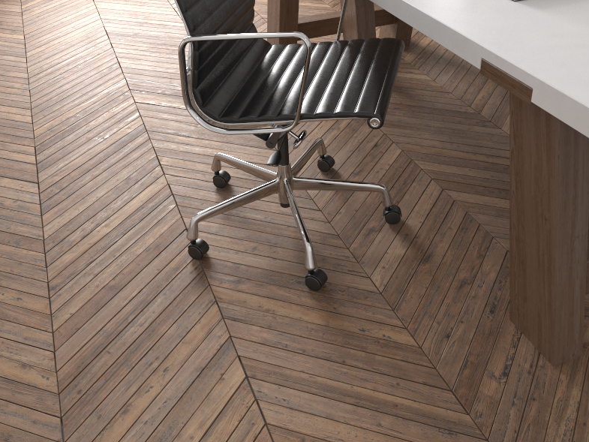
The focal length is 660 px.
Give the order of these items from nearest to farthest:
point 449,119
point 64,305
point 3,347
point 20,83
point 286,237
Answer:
1. point 3,347
2. point 64,305
3. point 286,237
4. point 449,119
5. point 20,83

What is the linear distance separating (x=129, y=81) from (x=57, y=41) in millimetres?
771

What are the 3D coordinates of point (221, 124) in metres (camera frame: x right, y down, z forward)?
(-0.19, -0.26, 1.75)

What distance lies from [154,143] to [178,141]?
0.32 feet

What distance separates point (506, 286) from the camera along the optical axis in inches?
75.9

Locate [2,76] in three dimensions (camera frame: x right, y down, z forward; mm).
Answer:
(-1455, -716, 3258)

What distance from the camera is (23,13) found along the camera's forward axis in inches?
159

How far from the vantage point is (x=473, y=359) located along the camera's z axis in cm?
172

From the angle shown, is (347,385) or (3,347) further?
(3,347)

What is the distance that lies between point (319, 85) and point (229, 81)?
0.27 m

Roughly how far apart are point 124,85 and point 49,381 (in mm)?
1757

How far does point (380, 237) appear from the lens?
2.13 meters

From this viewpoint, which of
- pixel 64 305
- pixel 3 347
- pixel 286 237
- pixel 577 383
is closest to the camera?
pixel 577 383

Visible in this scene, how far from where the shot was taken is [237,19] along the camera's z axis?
1.91 m

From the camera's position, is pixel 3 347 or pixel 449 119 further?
pixel 449 119

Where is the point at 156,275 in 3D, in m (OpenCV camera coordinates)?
(-0.41, 0.16, 2.02)

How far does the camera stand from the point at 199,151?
260cm

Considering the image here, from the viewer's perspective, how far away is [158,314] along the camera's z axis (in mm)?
1890

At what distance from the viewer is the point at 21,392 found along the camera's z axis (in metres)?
1.70

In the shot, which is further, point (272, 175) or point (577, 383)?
point (272, 175)

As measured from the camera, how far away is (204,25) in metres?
1.68

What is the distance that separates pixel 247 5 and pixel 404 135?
94 centimetres

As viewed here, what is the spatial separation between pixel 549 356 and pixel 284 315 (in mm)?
690
